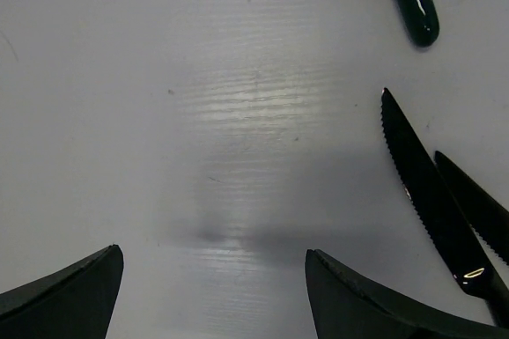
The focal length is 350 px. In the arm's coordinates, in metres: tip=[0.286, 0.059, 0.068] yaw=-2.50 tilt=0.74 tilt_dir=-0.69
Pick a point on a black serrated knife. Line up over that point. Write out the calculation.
Black serrated knife: pixel (453, 237)
Where the gripper would land: (239, 227)
Error right in the picture ≈ 0.115 m
Error up in the picture ≈ 0.000 m
Picture right, in the arm's axes = (cos(yaw), sin(yaw)) = (cos(-2.50), sin(-2.50)) = (-0.801, -0.598)
Picture up, in the arm's axes = (-sin(yaw), cos(yaw)) = (0.598, -0.801)
Move = error right × picture right + error up × picture up = 0.115 × (-0.801, -0.598) + 0.000 × (0.598, -0.801) = (-0.092, -0.069) m
Goal = tip + move = (0.286, 0.059) + (-0.092, -0.069) = (0.194, -0.010) m
Length of the move = √((-0.092)² + (-0.069)²) = 0.115 m
Lined up before the move (within 0.02 m)? 0.115 ≥ 0.02, so no
